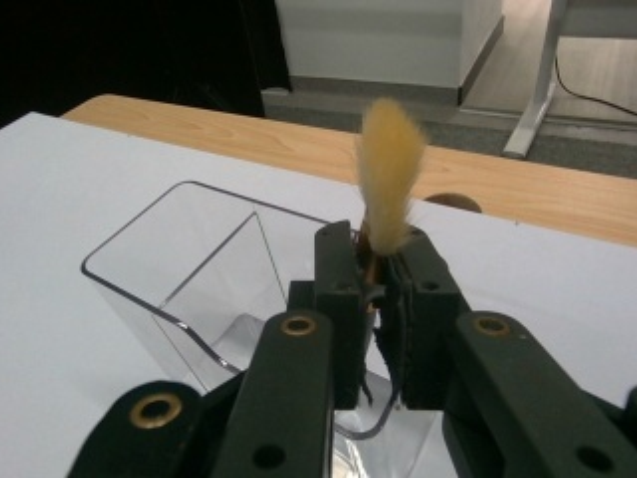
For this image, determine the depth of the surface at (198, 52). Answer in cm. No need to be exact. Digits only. 139
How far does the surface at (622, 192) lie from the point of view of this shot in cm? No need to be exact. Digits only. 32
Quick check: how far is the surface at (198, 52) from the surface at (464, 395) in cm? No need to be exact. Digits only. 151
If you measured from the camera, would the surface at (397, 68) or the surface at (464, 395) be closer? surface at (464, 395)
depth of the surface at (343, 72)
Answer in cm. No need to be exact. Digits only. 182
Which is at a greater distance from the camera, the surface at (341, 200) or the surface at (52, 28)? surface at (52, 28)
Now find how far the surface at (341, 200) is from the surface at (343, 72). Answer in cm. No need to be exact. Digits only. 163
